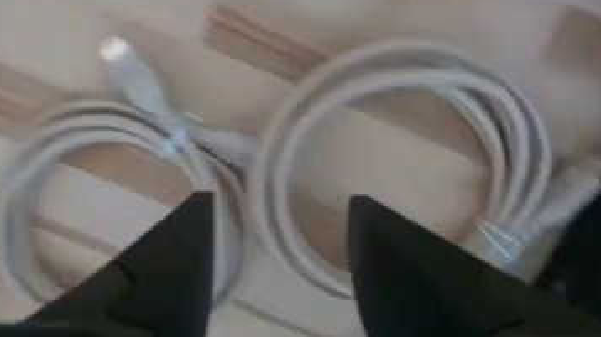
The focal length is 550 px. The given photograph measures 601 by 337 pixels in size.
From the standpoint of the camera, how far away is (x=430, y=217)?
1.014 ft

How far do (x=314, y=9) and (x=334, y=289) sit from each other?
15.7 centimetres

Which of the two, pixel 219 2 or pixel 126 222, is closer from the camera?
pixel 219 2

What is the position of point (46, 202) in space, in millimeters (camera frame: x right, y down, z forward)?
(-145, 20, 297)

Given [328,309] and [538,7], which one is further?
[328,309]

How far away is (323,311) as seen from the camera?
326mm

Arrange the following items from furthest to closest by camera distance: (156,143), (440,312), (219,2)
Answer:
(156,143) → (219,2) → (440,312)

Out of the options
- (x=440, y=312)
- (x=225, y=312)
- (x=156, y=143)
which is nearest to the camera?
(x=440, y=312)

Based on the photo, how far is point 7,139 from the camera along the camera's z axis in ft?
0.932

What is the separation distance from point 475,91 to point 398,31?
0.164 feet

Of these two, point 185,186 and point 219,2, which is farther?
point 185,186

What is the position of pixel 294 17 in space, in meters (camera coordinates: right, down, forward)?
(-0.003, -0.076, 0.269)

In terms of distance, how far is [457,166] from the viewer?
0.300m

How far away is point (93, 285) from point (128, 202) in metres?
0.244

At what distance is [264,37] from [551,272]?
19.7cm

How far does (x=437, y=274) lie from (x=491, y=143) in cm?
23.4

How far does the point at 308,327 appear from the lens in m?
0.330

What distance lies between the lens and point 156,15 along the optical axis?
26.6 cm

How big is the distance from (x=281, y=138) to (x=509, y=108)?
11.5 centimetres

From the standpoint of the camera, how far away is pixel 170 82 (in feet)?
0.911

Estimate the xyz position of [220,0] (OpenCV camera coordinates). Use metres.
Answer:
(-0.040, -0.084, 0.265)

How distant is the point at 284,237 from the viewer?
306 millimetres

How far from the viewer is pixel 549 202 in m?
0.302
